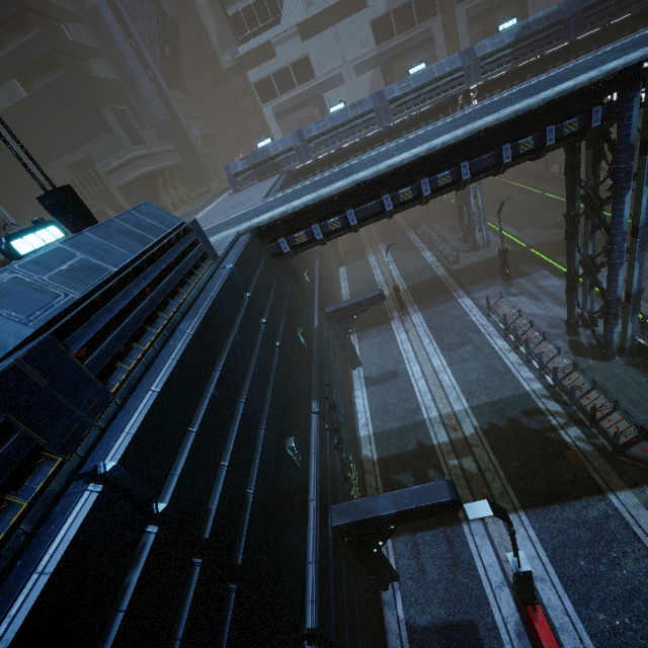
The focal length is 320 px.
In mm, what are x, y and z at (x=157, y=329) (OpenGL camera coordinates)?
(-2970, -99, -5777)

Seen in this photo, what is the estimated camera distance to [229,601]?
4.71 metres

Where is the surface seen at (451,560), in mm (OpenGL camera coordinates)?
(4538, -8443, -11570)

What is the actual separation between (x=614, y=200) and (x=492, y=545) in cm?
1296

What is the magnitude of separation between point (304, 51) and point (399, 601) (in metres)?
52.4

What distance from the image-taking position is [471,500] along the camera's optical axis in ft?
42.2

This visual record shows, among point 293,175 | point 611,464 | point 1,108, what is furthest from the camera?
point 1,108

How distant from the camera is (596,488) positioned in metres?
11.6

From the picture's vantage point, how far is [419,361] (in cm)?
2006

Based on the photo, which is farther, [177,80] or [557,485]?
[177,80]

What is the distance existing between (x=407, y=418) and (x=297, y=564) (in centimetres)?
1111

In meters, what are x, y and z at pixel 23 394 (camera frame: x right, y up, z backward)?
(-3.21, -0.75, -3.46)

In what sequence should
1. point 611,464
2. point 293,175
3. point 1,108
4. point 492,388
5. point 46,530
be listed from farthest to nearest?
point 1,108, point 293,175, point 492,388, point 611,464, point 46,530

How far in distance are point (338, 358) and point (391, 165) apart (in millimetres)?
10999

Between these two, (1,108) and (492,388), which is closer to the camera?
(492,388)

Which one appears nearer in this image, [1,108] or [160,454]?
[160,454]

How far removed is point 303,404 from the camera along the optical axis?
11008 millimetres

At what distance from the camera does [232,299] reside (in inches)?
316

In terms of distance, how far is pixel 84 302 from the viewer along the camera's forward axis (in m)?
4.69

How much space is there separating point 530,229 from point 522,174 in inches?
580

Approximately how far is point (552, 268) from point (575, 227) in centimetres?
1107

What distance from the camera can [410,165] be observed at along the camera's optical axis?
10.7 meters

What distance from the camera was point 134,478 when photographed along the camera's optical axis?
3.89 metres
